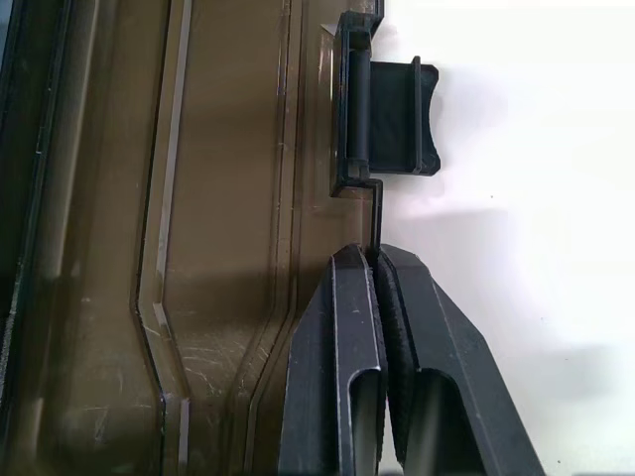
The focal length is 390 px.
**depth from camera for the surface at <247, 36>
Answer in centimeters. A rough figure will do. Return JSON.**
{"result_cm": 11}

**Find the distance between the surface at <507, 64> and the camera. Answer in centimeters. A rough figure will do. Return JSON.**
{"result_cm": 13}

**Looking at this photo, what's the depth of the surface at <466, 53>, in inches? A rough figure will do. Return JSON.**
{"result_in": 5}

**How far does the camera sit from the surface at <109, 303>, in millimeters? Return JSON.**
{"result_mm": 94}

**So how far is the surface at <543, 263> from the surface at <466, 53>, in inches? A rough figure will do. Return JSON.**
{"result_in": 3}

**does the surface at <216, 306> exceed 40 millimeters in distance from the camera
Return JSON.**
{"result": true}

